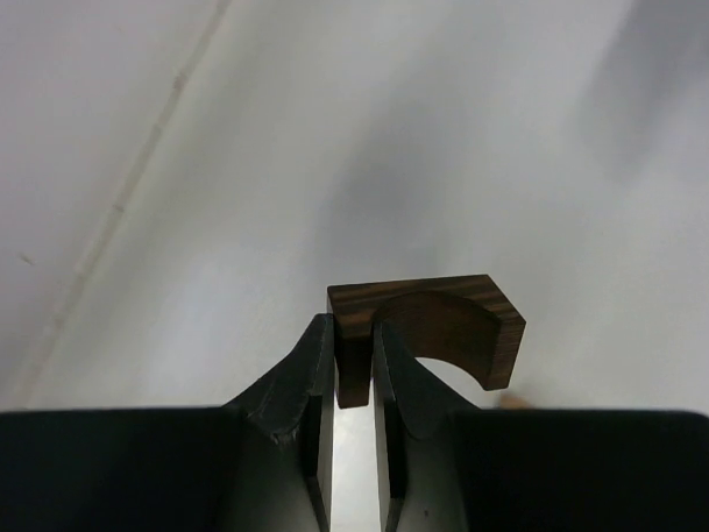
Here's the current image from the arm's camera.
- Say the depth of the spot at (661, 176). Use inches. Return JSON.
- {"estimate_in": 12.4}
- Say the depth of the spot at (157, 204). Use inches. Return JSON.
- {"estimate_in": 13.0}
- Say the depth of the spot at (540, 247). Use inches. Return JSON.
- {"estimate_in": 12.5}
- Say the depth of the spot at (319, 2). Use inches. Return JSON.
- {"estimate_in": 13.0}
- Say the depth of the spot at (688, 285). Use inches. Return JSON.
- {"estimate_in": 12.3}
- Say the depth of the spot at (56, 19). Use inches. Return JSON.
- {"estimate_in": 13.1}
